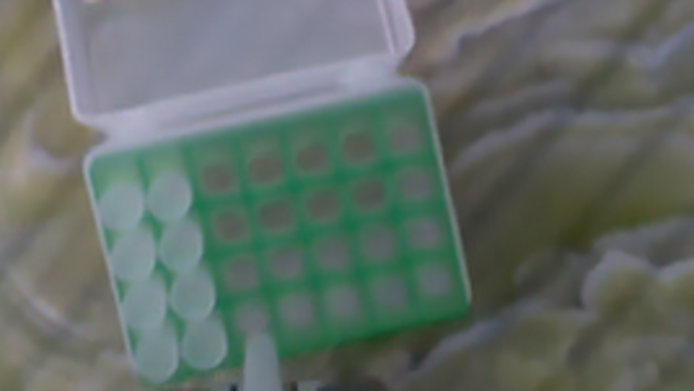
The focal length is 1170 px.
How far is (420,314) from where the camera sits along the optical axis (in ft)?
1.387

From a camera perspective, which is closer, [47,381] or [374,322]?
[374,322]

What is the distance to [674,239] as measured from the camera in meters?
0.570

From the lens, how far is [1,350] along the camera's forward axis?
0.551 m

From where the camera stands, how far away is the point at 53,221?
54.1cm

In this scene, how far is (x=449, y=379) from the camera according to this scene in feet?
1.884

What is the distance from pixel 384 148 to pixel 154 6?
0.162m

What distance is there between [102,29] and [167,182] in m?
0.140

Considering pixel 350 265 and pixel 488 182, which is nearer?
pixel 350 265

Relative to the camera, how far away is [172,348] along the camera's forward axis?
41.5 centimetres

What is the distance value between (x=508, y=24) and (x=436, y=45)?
0.035m

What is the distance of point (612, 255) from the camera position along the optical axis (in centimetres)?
56.9

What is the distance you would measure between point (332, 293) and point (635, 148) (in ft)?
0.677

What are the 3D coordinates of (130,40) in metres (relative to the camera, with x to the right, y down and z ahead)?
(-0.098, -0.070, 0.522)

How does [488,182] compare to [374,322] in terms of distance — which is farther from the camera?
[488,182]

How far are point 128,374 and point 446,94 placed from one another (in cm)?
20.0

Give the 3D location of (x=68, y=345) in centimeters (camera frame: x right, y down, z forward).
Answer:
(-13.1, 7.0, 55.4)

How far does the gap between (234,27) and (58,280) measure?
0.475 ft

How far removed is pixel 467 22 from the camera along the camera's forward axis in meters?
0.539

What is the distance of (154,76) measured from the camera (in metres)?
0.527

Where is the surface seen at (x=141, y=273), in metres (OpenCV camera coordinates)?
(-0.072, 0.027, 0.410)
